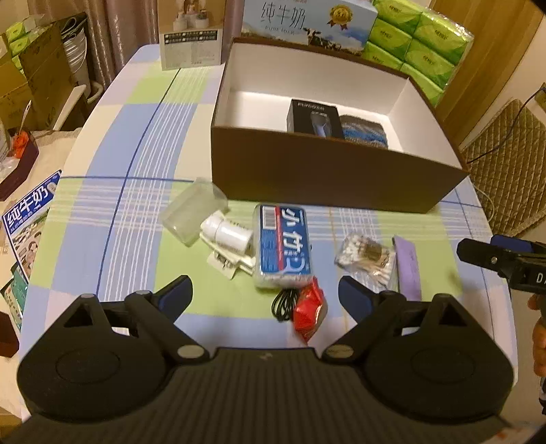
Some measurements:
am i right that the purple tube at (408, 267) is further from camera than the blue cotton-swab pack at (281, 247)
Yep.

How far does the red packet at (309, 309) lie from the point of view of this shot in centimeters? Say it as you would aloud.
Twenty-three centimetres.

Distance between the brown open box at (327, 181) and the black product box at (314, 118) please
In centimeters, please. Say it as you would aloud.
Thirteen centimetres.

How far off is the spot at pixel (212, 209) from whoever took this picture in centimeters? Say it as you would aloud.
Thirty centimetres.

whether the brown open box at (327, 181) is farther from the viewer than the black product box at (314, 118)
Nope.

What is the depth value of the white bottle at (227, 234) in centimeters? Say it as you would aloud.
Twenty-five centimetres.

